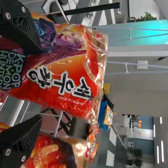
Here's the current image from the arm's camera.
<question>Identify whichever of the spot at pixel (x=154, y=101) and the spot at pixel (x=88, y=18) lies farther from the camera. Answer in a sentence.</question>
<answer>The spot at pixel (x=88, y=18) lies farther out.</answer>
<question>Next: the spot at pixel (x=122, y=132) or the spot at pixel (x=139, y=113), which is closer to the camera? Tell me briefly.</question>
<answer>The spot at pixel (x=139, y=113).</answer>
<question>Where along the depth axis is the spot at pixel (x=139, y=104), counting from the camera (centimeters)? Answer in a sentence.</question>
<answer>The camera is 175 cm from the spot at pixel (x=139, y=104).</answer>
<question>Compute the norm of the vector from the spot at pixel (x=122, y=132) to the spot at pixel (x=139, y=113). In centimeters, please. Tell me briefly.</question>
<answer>Looks like 582 cm.</answer>
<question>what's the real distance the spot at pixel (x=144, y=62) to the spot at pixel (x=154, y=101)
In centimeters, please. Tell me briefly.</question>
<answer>Roughly 49 cm.</answer>
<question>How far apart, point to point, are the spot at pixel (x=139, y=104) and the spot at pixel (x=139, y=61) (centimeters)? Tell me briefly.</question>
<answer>About 57 cm, straight-line.</answer>
